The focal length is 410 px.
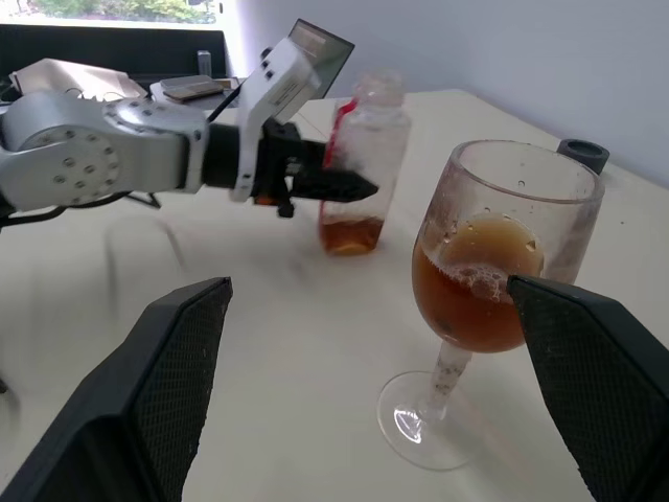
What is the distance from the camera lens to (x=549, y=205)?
0.147 metres

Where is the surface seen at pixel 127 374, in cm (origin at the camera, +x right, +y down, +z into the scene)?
(-3.0, 1.8, 6.0)

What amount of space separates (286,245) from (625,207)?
0.424 m

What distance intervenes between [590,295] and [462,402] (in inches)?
8.28

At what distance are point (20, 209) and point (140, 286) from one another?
98 millimetres

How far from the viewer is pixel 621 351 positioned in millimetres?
65

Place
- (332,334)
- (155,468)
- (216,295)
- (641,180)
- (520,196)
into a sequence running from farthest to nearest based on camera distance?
1. (641,180)
2. (332,334)
3. (520,196)
4. (216,295)
5. (155,468)

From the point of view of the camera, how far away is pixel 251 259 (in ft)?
1.195

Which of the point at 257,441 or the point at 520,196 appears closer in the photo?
the point at 520,196

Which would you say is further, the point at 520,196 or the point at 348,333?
the point at 348,333

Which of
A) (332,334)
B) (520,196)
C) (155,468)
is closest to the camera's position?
(155,468)

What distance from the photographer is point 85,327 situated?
0.953 feet

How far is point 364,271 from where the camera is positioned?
0.364 metres

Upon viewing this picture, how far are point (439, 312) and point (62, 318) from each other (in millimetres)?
269

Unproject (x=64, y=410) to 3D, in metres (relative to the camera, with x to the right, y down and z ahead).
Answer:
(-0.037, 0.022, 0.056)

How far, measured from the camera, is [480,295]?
16.5 cm

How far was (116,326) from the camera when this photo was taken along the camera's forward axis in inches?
11.55

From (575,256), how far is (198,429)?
0.149 metres

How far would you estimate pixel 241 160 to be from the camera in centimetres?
30.7

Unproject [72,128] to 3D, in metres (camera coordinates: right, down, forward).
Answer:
(-0.156, -0.076, 0.245)

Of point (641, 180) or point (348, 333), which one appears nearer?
point (348, 333)

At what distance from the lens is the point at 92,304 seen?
0.308 metres
